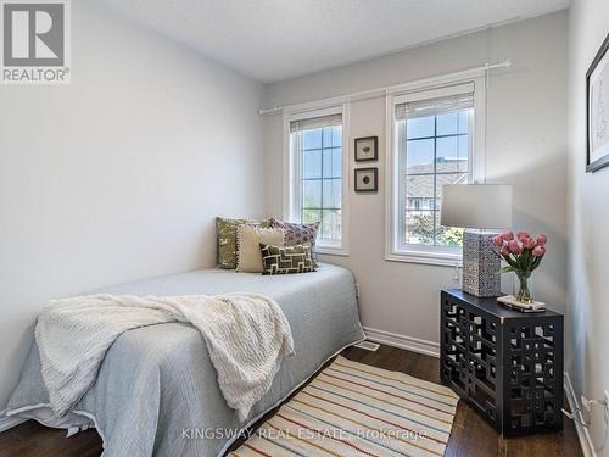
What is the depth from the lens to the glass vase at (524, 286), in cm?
179.1
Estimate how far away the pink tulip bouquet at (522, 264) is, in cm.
178.5
